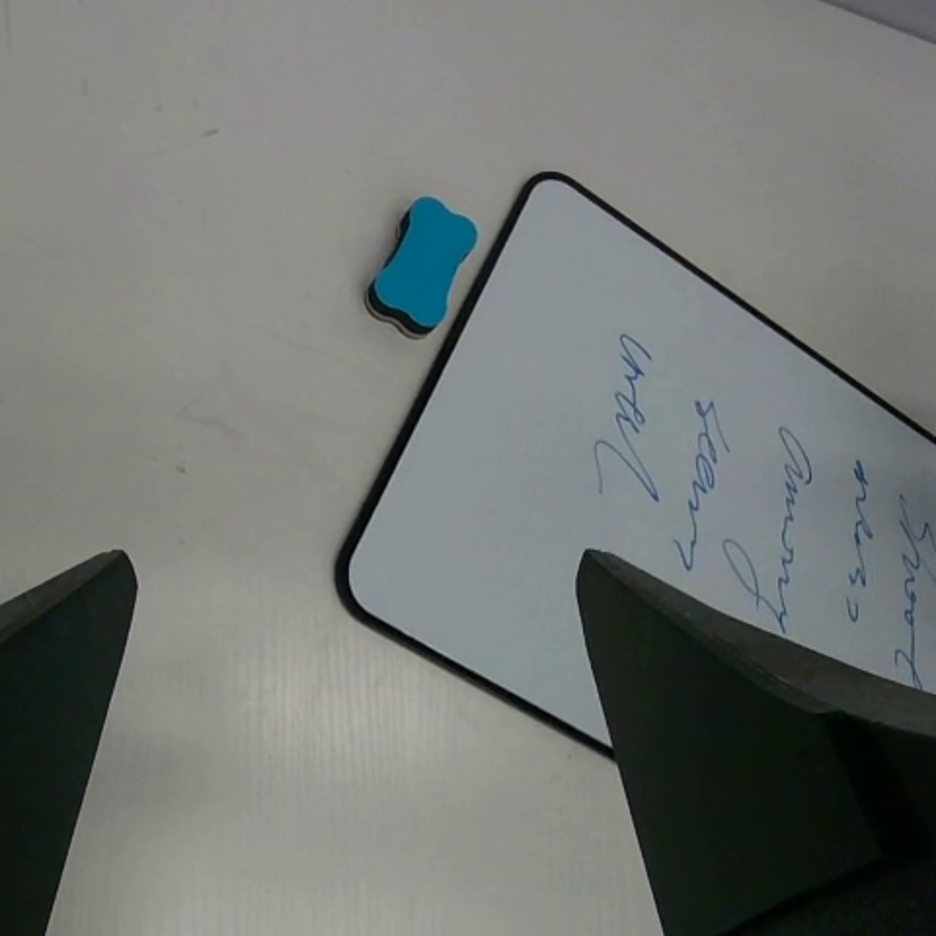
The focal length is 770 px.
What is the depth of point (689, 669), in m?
0.100
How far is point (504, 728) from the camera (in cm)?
36.6
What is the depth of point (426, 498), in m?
0.383
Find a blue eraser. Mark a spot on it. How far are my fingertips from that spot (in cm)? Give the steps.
Where the fingertips would meet: at (352, 568), depth: about 14.9 cm
Blue eraser: at (410, 287), depth: about 39.6 cm
Forward = object depth - fingertip depth = 39.6 - 14.9 = 24.7 cm
Right of the fingertips: about 2.7 cm
Down from the fingertips: about -11.7 cm
Distance = sqrt(forward^2 + right^2 + down^2) = sqrt(24.7^2 + 2.7^2 + (-11.7)^2) = 27.5 cm
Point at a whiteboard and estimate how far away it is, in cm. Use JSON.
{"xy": [611, 404], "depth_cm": 43.0}
